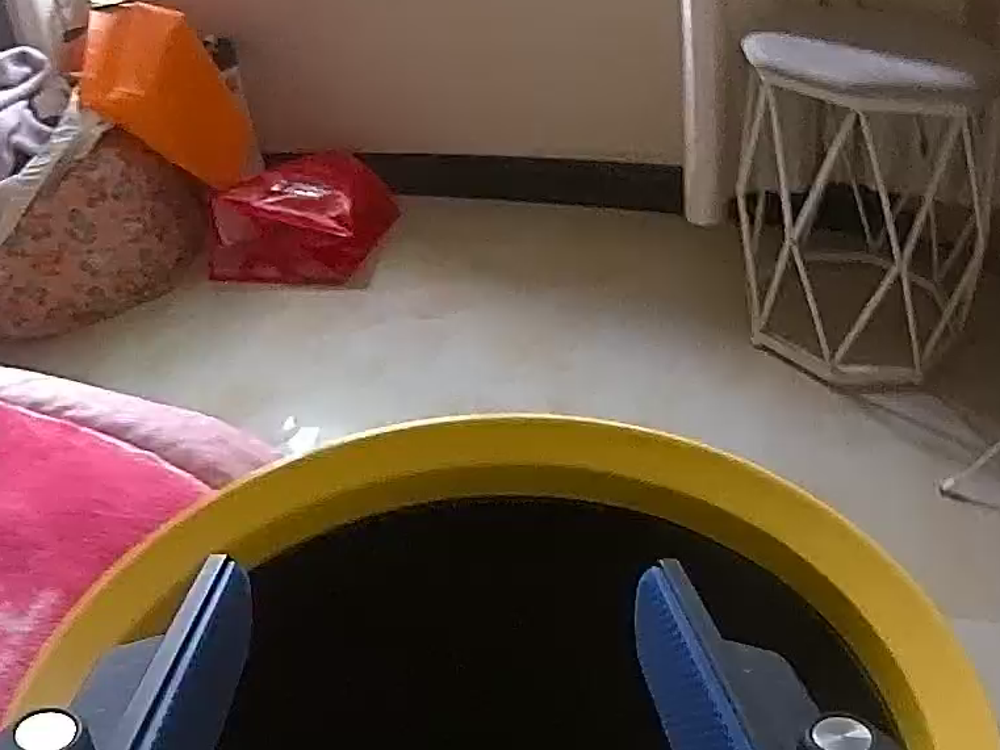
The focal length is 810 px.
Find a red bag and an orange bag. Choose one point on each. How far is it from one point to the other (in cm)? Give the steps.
Red bag: at (306, 221), depth ≈ 142.0 cm
Orange bag: at (154, 79), depth ≈ 134.5 cm
Offset in the image plane ≈ 39.1 cm
Depth offset = 142.0 - 134.5 = 7.5 cm
Straight-line distance = √(offset in the image plane² + depth offset²) = √(39.1² + 7.5²) = 39.8 cm
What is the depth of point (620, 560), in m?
0.259
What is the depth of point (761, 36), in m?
0.865
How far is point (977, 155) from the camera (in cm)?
79.7
